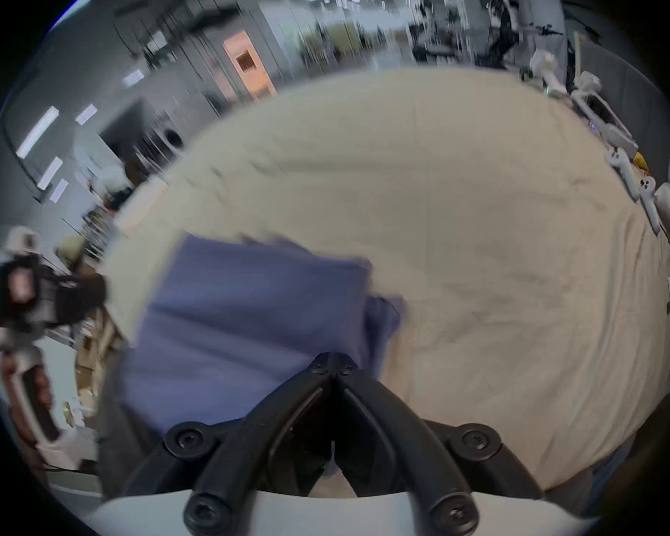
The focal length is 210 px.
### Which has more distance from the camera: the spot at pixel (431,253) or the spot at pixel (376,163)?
The spot at pixel (376,163).

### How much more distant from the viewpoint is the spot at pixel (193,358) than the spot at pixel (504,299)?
3.4 centimetres.

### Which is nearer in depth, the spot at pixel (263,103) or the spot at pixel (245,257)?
The spot at pixel (245,257).

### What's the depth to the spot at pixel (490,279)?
13.0 centimetres.

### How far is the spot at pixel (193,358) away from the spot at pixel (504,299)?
26.8 centimetres.

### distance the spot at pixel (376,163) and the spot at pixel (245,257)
18.6 centimetres.

